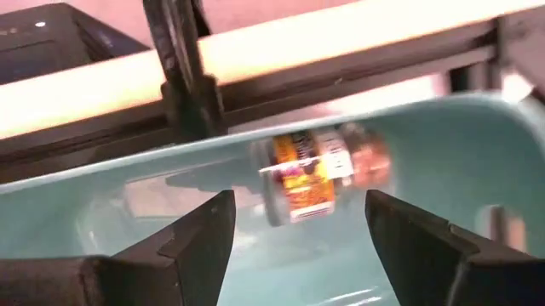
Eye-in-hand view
Where do I need to move, side to side and up and down, to be pointing at the jar seen at (323, 172) (cm)?
Approximately 0.9 centimeters to the right and 0.8 centimeters up.

How far ahead, along the approach direction, is the jar seen at (323, 172) from the gripper fingers (cm)?
The jar seen at (323, 172) is 0.9 centimeters ahead.

